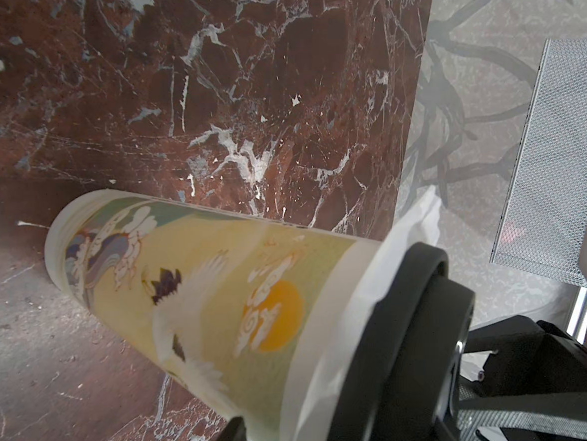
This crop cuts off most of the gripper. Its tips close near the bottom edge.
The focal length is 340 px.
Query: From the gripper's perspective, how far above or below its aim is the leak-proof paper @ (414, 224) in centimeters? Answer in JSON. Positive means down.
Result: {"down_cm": -4.5}
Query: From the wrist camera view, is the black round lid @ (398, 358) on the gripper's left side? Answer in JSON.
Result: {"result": false}
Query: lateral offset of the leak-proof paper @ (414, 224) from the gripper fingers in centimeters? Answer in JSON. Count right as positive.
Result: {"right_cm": 2.8}
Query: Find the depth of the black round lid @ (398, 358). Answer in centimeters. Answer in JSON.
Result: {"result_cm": 8.2}
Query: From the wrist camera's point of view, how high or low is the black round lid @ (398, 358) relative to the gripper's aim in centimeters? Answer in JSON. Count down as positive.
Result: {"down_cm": -2.7}
